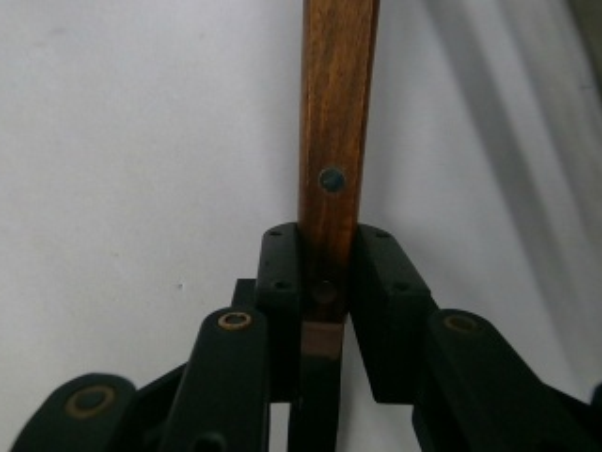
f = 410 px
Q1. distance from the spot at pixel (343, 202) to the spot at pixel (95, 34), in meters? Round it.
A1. Around 0.09 m, point to point.

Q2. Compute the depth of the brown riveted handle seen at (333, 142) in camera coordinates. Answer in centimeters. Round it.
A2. About 8 cm from the camera.

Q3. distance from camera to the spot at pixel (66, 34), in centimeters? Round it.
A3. Its depth is about 11 cm.

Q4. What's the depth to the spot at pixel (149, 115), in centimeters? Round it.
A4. 12 cm.

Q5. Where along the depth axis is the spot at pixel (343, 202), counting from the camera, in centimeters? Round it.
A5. It's 9 cm away.

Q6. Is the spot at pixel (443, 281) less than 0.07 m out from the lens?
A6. no

